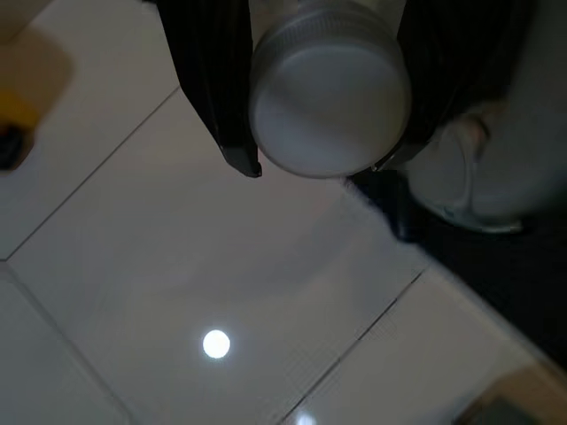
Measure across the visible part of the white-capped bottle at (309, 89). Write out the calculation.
Actual span ~ 3.3 cm
Opposite edges: (250, 89), (410, 89)
Span in pixels = 410 - 250 = 160 px
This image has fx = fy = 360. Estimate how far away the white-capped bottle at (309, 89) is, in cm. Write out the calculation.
Distance from the camera = focal length * actual span / span in pixels = 360 * 3.3 / 160 = 7.4 cm
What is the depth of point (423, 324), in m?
0.54
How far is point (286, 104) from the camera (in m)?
0.07
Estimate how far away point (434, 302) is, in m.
0.54
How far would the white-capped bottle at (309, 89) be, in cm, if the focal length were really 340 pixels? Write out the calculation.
Distance from the camera = focal length * actual span / span in pixels = 340 * 3.3 / 160 = 7.0 cm
